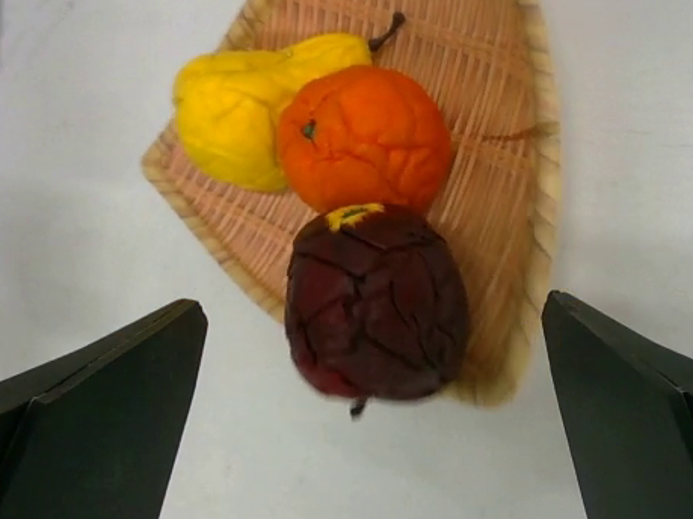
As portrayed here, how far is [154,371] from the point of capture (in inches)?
4.84

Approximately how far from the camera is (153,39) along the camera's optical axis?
1.281ft

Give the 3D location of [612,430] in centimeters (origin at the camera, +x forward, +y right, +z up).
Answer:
(9.9, 4.5, -2.9)

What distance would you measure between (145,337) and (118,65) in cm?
35.1

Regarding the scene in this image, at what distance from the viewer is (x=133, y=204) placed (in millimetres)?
400

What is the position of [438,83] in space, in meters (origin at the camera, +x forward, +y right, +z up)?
(0.249, 0.039, 0.075)

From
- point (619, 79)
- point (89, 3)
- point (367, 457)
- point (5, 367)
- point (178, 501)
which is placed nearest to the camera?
point (619, 79)

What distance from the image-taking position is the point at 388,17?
257 millimetres

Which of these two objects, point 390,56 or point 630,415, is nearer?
point 630,415

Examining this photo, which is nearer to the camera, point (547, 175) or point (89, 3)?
point (547, 175)

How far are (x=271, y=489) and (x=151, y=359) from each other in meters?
0.228

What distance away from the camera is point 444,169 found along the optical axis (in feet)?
0.780

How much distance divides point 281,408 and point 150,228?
0.151 meters

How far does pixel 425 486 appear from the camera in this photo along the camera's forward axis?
10.54 inches

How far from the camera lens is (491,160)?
9.10 inches

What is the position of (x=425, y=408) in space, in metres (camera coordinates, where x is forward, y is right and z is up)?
(0.268, 0.035, -0.067)

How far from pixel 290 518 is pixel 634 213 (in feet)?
0.751

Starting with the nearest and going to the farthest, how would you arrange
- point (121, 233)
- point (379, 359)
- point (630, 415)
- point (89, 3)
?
point (630, 415), point (379, 359), point (121, 233), point (89, 3)

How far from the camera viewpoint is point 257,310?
1.085 feet

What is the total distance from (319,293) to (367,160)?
52 millimetres

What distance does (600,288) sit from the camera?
0.721ft

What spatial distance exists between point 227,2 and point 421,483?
28.3 cm

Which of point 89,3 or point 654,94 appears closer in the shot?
point 654,94
